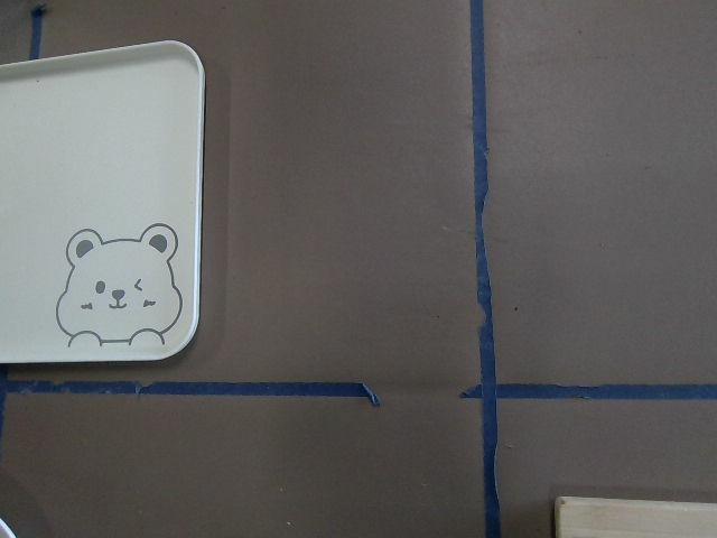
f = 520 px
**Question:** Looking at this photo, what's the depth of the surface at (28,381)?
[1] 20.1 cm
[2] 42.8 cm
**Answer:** 2

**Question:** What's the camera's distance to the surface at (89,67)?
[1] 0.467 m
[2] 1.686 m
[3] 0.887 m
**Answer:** 1

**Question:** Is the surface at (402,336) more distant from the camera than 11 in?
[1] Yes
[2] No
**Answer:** 1

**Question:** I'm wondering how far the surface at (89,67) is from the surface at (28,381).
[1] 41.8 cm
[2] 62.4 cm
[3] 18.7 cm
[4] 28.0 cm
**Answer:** 4

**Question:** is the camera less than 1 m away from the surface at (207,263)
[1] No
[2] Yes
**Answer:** 2

